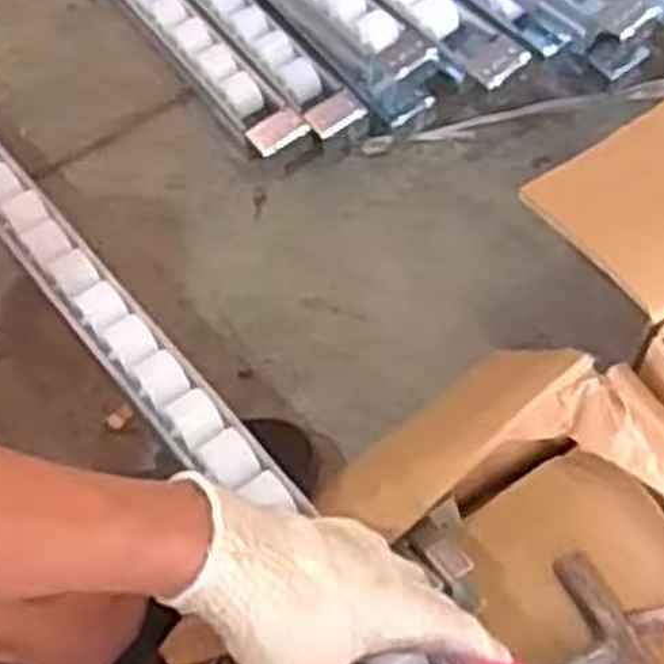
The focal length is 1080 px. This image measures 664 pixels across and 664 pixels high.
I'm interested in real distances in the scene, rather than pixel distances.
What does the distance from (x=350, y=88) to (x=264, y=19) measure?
10.0 cm

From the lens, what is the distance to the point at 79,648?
0.627 metres

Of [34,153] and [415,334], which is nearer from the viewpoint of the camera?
[415,334]

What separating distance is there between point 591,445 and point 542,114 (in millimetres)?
327

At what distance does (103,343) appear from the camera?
682 millimetres

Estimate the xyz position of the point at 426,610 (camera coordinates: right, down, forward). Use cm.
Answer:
(4.5, 13.0, 52.1)

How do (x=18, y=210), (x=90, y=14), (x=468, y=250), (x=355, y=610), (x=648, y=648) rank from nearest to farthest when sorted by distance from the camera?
1. (x=355, y=610)
2. (x=648, y=648)
3. (x=18, y=210)
4. (x=468, y=250)
5. (x=90, y=14)

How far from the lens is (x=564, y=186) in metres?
0.708

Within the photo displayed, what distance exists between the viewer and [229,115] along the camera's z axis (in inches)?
33.99

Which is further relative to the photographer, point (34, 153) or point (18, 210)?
point (34, 153)

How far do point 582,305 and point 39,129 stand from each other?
1.514 feet

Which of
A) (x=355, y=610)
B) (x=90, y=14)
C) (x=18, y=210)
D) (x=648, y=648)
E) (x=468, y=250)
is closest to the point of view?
(x=355, y=610)

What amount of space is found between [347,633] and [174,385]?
0.215 meters

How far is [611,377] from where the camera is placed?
0.649 meters

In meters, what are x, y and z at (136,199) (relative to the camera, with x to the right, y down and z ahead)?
(-0.156, -0.106, 0.859)

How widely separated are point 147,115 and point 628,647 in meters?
0.557

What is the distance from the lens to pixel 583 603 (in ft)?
2.102

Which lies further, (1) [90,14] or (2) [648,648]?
(1) [90,14]

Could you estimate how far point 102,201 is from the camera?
2.836ft

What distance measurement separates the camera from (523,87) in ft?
2.916

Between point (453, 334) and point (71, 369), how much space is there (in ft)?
0.919

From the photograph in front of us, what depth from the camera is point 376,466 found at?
0.689 m

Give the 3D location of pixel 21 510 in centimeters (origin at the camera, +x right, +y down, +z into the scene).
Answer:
(-11.5, 6.5, 41.2)
